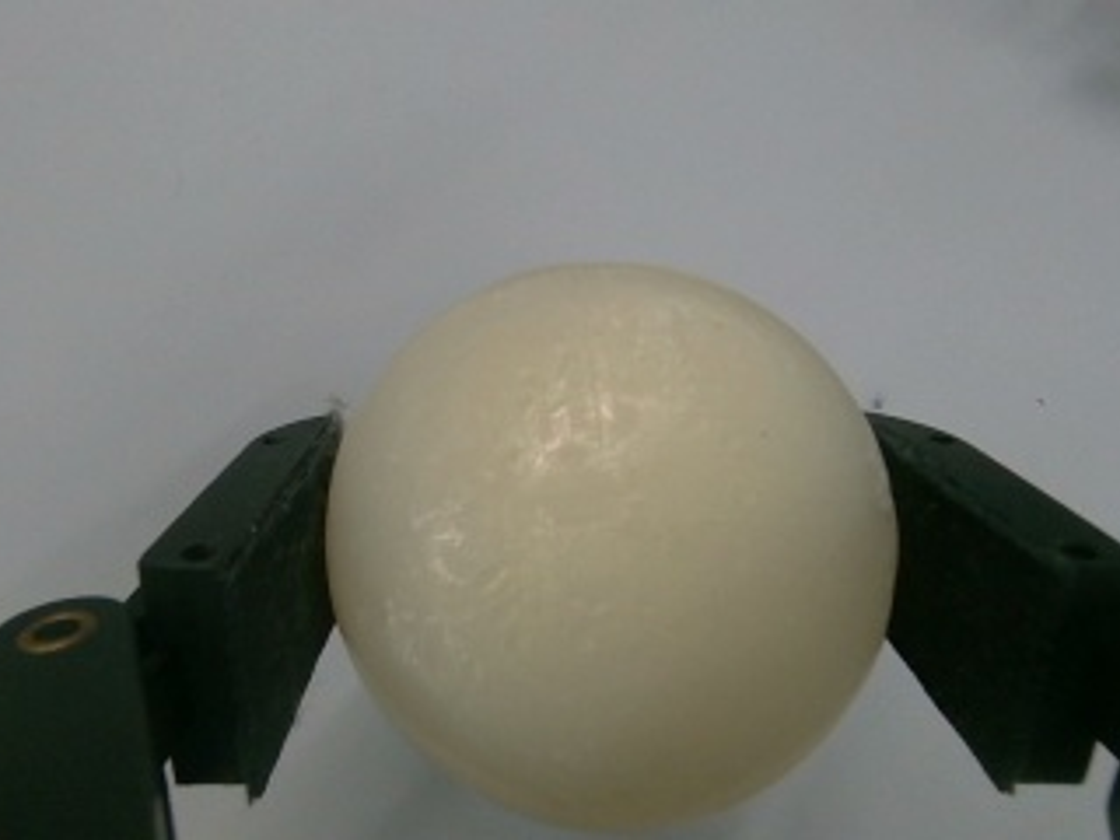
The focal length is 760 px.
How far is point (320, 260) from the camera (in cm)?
19.3
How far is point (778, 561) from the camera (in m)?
0.073
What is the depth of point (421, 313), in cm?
18.6
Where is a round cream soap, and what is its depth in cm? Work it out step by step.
Pixel: (614, 516)
Edges: (330, 547), (894, 547)
Size in pixels = 894 - 330 = 564 px
Actual size ≈ 5.9 cm
Depth = focal length × actual size / size in pixels = 760 × 5.9 / 564 = 8.0 cm
